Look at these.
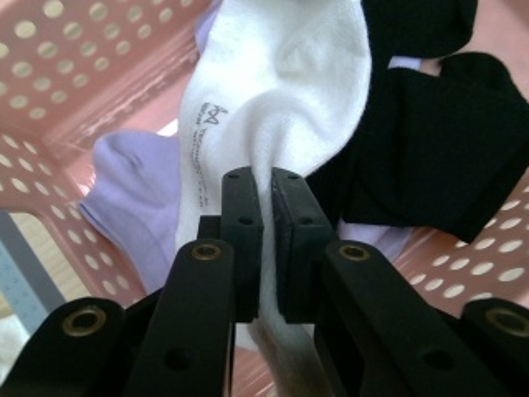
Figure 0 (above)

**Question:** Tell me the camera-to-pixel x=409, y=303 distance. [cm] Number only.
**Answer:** 6.3

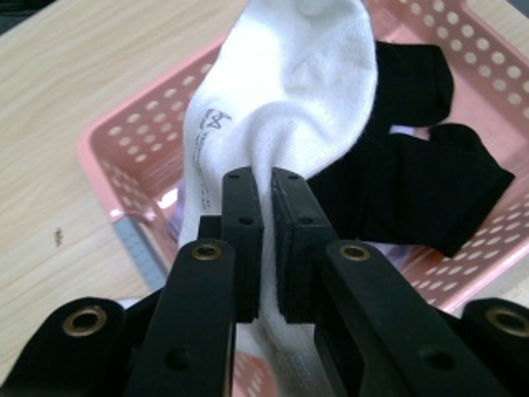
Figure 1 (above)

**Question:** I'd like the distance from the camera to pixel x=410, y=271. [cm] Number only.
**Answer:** 26.7

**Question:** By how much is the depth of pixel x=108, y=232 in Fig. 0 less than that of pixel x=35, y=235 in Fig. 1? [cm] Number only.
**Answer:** 10.1

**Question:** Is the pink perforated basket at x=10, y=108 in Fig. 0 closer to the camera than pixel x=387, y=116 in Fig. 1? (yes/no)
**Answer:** yes

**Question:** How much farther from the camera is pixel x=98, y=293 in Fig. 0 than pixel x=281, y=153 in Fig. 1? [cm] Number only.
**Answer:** 2.9

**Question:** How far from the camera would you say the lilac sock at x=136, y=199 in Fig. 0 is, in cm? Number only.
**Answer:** 19.9

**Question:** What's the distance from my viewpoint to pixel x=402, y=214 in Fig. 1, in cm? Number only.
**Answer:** 25.4

